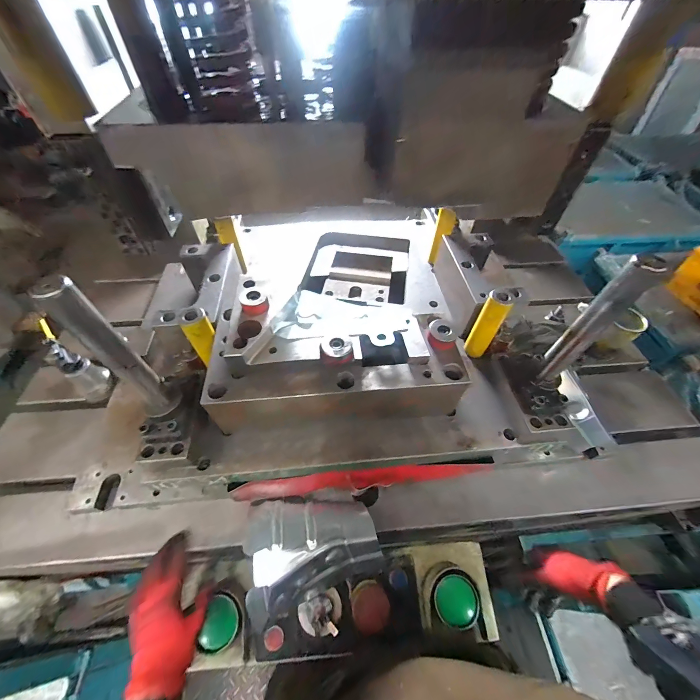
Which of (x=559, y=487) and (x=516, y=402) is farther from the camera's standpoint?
(x=559, y=487)

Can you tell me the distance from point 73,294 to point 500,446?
1.912 feet

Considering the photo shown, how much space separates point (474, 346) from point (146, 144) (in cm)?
55.1

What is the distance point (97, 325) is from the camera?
0.315m

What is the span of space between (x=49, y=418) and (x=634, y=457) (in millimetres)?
1263

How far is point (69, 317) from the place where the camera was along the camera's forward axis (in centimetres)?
28.9

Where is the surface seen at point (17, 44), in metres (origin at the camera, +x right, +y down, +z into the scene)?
(-0.240, -0.221, 0.219)

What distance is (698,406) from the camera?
4.347ft

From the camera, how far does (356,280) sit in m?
0.813

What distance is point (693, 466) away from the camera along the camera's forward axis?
60.4 cm

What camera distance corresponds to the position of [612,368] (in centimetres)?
74.5

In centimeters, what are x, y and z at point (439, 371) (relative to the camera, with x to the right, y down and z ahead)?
(13.2, 3.2, 44.8)

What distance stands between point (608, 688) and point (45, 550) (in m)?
1.244

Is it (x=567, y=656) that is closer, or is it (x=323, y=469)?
(x=323, y=469)

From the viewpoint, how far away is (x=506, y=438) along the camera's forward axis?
498mm

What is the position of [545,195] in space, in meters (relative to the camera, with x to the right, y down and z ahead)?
(0.171, -0.135, 0.265)

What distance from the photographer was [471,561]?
1.719 feet

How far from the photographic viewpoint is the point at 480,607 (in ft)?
1.561

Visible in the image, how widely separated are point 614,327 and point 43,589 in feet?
4.436

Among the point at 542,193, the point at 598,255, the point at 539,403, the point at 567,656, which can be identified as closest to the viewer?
the point at 542,193

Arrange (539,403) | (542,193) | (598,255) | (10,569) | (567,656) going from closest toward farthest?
1. (542,193)
2. (539,403)
3. (10,569)
4. (567,656)
5. (598,255)

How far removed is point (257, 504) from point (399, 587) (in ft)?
0.901

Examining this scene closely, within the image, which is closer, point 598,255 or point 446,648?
point 446,648
